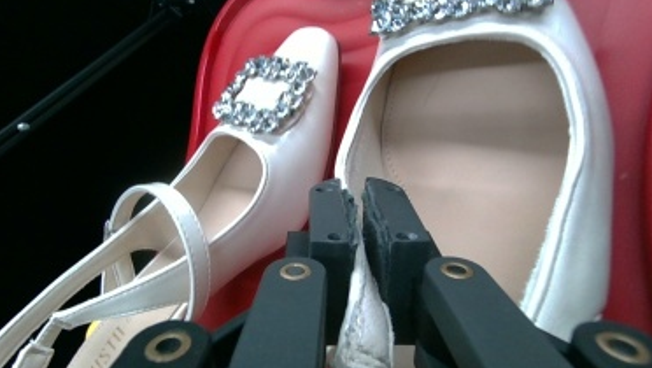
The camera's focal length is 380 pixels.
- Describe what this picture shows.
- A black gripper is closed around the edge of one of two white shoes with sparkling rhinestone buckles, which rest on a red surface.
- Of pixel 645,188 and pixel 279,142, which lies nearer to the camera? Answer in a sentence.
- Pixel 645,188 is nearer the lens.
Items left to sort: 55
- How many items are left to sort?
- 55 items
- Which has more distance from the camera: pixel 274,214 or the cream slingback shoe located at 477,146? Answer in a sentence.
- That's pixel 274,214.
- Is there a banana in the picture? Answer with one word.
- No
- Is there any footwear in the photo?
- Yes, there is
